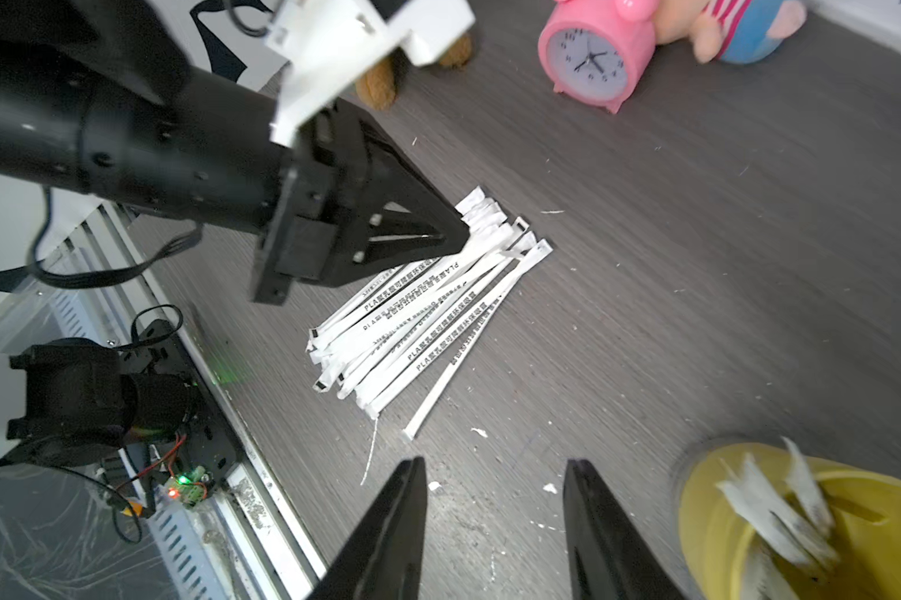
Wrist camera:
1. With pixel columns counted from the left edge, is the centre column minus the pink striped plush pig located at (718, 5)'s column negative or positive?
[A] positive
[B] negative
[B] negative
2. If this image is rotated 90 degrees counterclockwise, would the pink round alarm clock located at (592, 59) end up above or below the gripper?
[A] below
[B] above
[B] above
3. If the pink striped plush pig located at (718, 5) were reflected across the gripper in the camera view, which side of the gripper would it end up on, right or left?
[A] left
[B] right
[A] left
